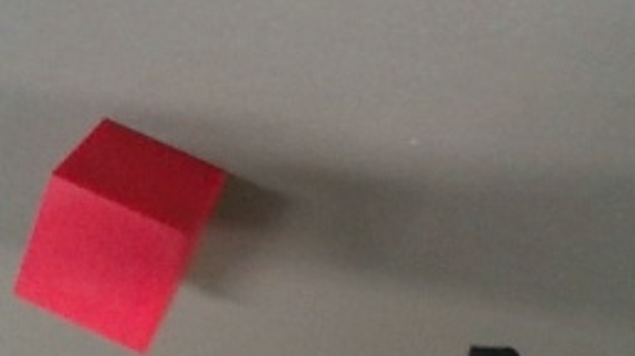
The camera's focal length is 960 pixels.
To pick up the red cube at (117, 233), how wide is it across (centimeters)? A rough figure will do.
~4 centimeters.
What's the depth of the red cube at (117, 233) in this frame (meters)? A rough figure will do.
~0.22 meters.
